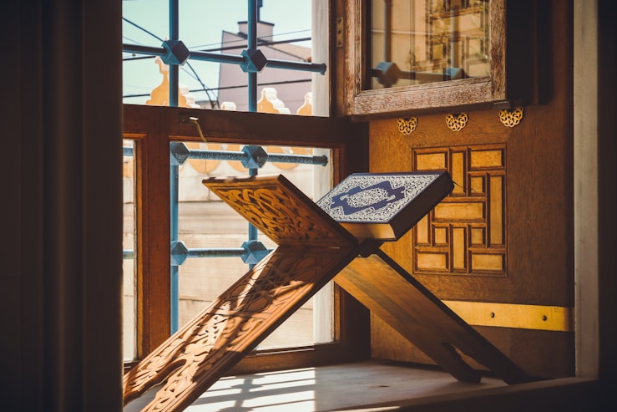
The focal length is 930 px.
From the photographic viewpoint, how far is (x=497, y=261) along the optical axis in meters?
3.12

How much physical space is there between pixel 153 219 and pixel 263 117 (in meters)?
0.56

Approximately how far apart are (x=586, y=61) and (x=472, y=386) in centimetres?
105

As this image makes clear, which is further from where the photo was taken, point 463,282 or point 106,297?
point 463,282

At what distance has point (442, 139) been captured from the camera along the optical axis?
3243 mm

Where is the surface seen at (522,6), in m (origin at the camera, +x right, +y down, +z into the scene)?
(0.69, -0.64, 2.98)

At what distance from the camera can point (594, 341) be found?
2.77 metres

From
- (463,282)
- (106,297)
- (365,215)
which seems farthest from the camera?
(463,282)

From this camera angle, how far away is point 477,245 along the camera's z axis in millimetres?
3166

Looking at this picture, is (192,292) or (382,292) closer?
(382,292)

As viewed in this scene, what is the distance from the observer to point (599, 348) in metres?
2.76

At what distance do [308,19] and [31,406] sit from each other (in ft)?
7.38

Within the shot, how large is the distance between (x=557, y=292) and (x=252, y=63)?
135 centimetres

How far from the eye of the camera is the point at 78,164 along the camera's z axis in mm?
1922

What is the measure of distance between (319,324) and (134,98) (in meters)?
1.10

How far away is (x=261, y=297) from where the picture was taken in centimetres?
249

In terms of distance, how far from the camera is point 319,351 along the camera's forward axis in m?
3.35

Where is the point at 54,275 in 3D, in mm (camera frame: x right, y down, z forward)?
(-514, 140, 1884)

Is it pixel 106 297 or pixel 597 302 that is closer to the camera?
pixel 106 297

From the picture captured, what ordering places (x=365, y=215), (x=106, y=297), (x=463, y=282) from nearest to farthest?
(x=106, y=297) < (x=365, y=215) < (x=463, y=282)

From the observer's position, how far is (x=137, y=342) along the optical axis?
9.67 feet

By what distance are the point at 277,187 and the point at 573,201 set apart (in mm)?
1063

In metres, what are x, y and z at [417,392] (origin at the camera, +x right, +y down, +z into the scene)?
(0.33, 0.55, 2.75)
